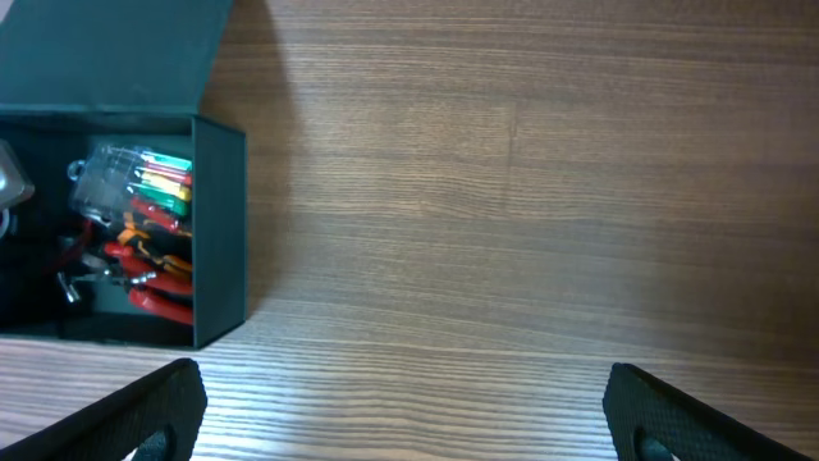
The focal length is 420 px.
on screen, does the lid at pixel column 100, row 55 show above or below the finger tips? In the picture, the lid at pixel column 100, row 55 is above the finger tips.
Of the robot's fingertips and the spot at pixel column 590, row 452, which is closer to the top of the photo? The robot's fingertips are closer to the top edge than the spot at pixel column 590, row 452.
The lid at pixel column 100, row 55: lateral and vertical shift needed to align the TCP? Move the gripper 9.7 in to the left and 2.4 in up.
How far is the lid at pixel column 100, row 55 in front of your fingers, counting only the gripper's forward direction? 11.1 in along the approach axis.
